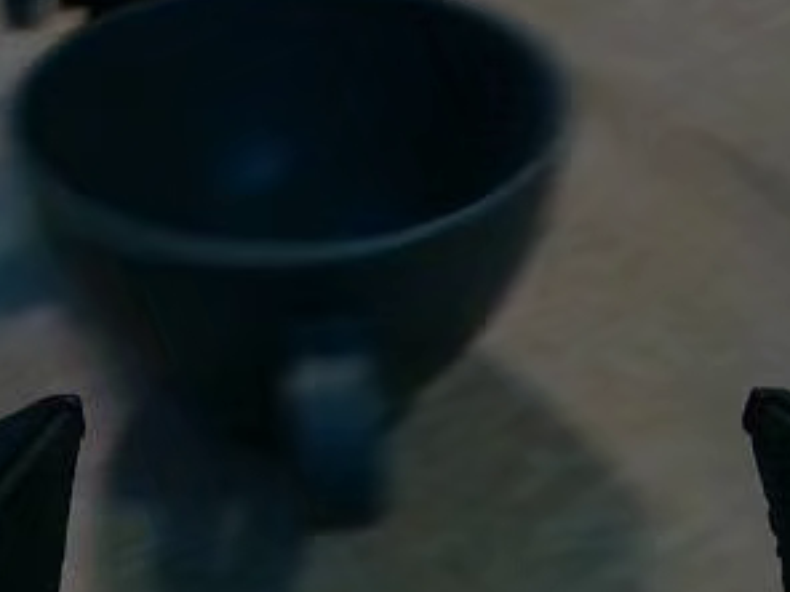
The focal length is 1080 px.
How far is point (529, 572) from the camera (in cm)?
16.2
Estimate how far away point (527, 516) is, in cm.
17.1
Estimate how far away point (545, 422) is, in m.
0.19
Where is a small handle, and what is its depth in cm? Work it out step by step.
Pixel: (329, 390)
Opposite edges: (284, 426), (382, 426)
Size in pixels = 382 - 284 = 98 px
Real size ≈ 1.3 cm
Distance from the camera = focal length * real size / size in pixels = 1080 * 1.3 / 98 = 14.3 cm
